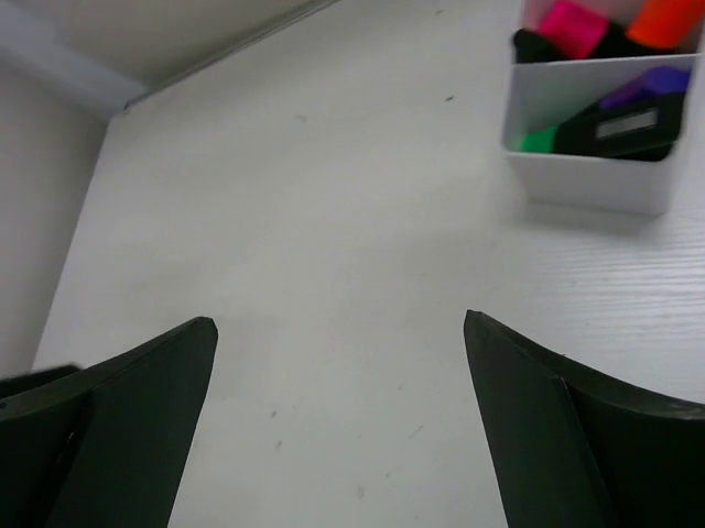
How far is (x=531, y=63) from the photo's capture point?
9.97 inches

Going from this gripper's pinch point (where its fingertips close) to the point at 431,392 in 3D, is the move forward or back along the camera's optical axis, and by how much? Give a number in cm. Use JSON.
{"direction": "forward", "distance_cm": 17.2}

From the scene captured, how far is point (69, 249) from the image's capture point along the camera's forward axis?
741mm

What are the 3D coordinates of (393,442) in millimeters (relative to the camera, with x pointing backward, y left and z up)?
(-325, -29, -132)

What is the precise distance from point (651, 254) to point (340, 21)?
43.2 centimetres

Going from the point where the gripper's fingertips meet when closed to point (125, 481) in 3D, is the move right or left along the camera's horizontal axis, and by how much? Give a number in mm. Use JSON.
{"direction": "left", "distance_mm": 43}

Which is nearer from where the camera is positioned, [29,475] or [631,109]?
[29,475]

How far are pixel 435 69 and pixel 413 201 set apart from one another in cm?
13.8

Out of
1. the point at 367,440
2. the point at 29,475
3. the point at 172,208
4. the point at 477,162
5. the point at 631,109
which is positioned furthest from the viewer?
the point at 172,208

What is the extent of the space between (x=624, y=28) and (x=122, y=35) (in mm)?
756

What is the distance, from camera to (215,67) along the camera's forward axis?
2.162 feet

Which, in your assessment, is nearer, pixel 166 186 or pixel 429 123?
pixel 429 123

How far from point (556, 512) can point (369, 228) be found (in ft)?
1.074

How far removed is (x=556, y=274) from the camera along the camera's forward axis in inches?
11.74

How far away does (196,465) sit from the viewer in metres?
0.425

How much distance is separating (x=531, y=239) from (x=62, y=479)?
12.04 inches

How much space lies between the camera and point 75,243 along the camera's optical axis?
73.7cm

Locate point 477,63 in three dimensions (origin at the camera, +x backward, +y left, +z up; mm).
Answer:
(-390, -111, 184)

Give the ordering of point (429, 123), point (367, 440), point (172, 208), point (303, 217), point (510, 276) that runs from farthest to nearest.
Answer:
point (172, 208) > point (303, 217) > point (429, 123) > point (367, 440) > point (510, 276)

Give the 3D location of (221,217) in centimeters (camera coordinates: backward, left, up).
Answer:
(-52.8, 16.1, 6.1)

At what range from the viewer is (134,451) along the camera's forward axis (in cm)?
9.5

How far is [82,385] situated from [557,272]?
28.8cm

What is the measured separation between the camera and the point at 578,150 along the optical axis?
248 mm

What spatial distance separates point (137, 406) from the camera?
3.79 inches

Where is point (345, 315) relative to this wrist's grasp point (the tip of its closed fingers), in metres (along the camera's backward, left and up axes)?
(-0.235, 0.003, -0.023)

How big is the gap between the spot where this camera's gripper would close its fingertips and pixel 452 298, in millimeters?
202

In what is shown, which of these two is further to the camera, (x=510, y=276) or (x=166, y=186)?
(x=166, y=186)
